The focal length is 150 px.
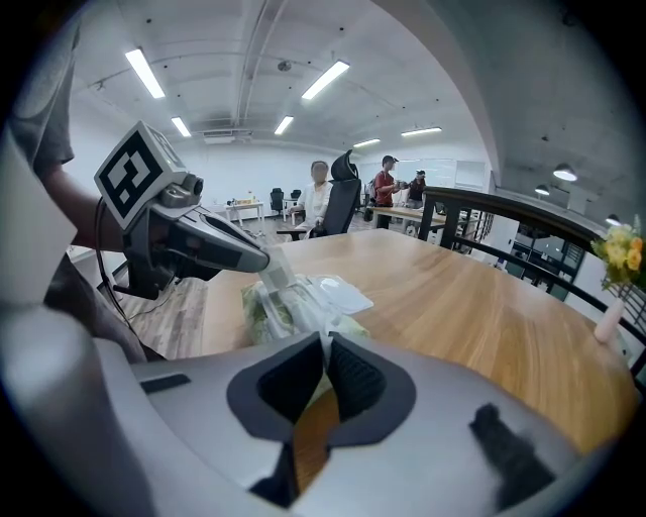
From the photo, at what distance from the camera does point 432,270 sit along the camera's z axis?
1.222 ft

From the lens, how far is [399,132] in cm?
397.9

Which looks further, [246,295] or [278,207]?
[278,207]

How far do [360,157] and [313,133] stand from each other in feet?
6.65

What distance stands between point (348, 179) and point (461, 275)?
0.76 metres

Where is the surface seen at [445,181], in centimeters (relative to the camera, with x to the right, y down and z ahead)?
(364.7, -239.6, 367.8)

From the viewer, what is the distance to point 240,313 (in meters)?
0.22

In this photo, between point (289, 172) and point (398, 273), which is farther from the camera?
point (289, 172)

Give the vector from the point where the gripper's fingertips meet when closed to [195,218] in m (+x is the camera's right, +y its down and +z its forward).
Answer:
(-0.119, -0.092, 0.010)

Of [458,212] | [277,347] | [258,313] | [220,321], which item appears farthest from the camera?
[458,212]

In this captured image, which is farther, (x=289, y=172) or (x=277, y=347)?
(x=289, y=172)

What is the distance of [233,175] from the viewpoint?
4.11 m

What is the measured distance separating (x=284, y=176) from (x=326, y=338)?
19.286 ft

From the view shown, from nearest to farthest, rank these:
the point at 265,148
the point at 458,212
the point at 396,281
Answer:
the point at 396,281, the point at 458,212, the point at 265,148

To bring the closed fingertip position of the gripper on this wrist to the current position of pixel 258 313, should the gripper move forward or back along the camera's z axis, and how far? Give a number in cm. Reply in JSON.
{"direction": "forward", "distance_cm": 4.5}

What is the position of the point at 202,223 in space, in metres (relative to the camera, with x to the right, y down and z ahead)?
(-0.118, -0.034, 0.119)

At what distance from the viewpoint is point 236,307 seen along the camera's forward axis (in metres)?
0.23

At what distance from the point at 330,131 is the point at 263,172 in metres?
2.84

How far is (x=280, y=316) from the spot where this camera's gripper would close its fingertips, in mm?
57

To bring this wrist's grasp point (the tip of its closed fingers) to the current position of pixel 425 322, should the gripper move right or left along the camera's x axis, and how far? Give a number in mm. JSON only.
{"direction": "right", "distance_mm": 166}

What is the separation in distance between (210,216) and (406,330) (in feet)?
0.99

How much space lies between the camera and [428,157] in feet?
12.28

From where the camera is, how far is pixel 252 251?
148mm

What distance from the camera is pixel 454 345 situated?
16.3 centimetres

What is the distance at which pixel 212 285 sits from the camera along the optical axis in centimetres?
28.8

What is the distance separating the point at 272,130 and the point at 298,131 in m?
1.04

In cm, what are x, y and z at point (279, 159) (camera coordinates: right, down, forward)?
(-166.8, -348.6, 461.5)
